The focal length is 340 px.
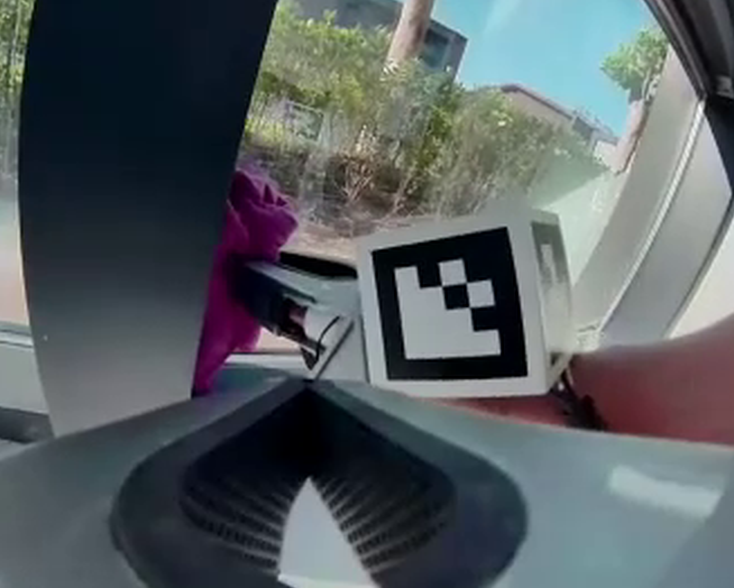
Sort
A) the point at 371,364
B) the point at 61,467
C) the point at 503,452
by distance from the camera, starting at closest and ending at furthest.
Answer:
the point at 61,467 → the point at 503,452 → the point at 371,364

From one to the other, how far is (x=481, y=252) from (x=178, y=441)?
10.3 cm

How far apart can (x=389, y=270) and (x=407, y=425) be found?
5.9cm

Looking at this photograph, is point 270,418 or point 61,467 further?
point 270,418

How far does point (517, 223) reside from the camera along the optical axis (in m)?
0.109

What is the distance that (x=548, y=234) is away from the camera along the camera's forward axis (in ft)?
0.411

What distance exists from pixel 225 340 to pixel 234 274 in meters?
0.054

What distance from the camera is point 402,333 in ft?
0.422

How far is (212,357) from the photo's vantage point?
0.770 ft

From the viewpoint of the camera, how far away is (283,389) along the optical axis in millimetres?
102

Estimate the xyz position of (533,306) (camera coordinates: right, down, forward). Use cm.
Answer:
(5.4, 0.5, 11.0)

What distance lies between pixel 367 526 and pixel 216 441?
53 millimetres

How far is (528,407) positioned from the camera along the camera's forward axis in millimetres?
147

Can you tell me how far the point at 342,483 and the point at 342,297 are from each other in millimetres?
83

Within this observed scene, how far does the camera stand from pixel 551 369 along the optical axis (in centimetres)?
11.7

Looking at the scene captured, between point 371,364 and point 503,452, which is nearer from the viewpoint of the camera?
point 503,452

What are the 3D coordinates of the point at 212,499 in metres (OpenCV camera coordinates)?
(-0.032, 0.048, 0.069)

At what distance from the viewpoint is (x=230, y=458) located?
0.245 ft

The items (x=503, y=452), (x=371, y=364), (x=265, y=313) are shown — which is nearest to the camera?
(x=503, y=452)

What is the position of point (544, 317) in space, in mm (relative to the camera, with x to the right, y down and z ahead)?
(59, 9, 112)

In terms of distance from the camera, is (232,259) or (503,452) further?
(232,259)

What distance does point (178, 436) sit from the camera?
0.069 m
